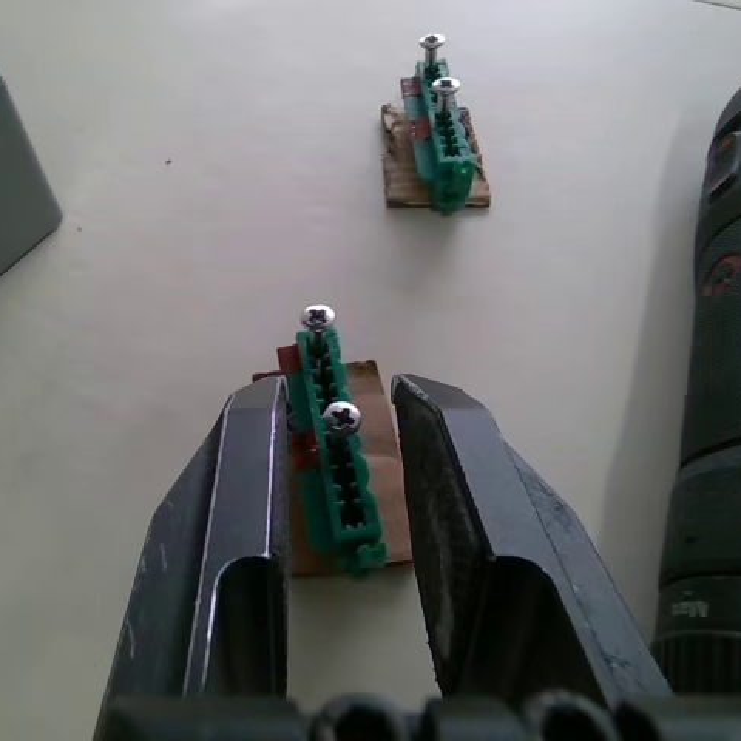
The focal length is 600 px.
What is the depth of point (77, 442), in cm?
12.9
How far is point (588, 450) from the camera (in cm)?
12.0
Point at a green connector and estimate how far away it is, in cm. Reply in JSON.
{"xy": [341, 508], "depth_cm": 10.2}
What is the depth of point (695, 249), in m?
0.137
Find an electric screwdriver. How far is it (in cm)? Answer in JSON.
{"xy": [721, 575], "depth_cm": 8.7}
